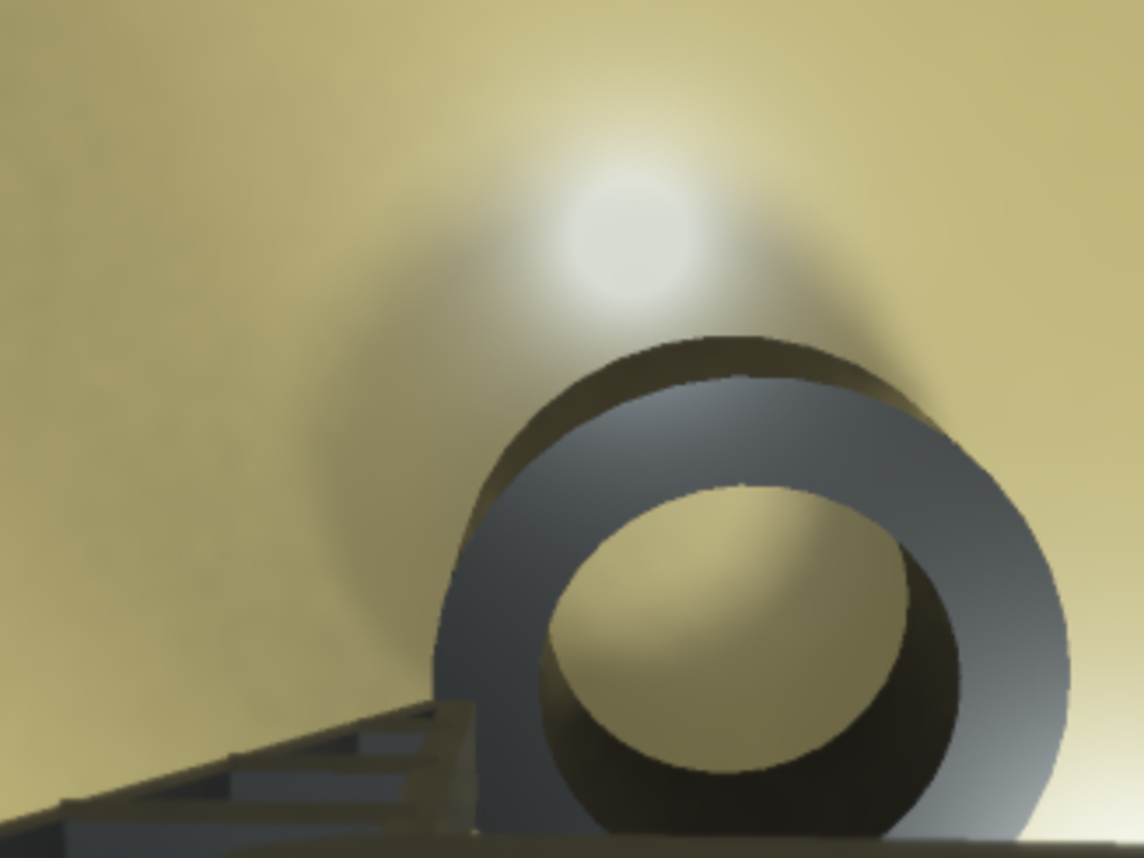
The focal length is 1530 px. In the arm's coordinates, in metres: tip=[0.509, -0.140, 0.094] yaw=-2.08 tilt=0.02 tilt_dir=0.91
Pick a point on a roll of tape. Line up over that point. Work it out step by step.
Roll of tape: at (757, 425)
Going straight down, the gripper lands at: (751, 437)
Gap right in the image ≈ 0.001 m
Gap up in the image ≈ 0.002 m
Image right, in the arm's axes = (cos(yaw), sin(yaw)) = (cos(-2.08), sin(-2.08)) = (-0.487, -0.873)
Image up, in the arm's axes = (-sin(yaw), cos(yaw)) = (0.873, -0.487)
Move = gap right * image right + gap up * image up = 0.001 * (-0.487, -0.873) + 0.002 * (0.873, -0.487) = (0.001, -0.002) m
Goal = tip + move = (0.509, -0.140) + (0.001, -0.002) = (0.510, -0.142) m
Distance to move = sqrt(0.001^2 + (-0.002)^2) = 0.002 m
Lined up already (within 0.02 m)? 0.002 < 0.02, so yes
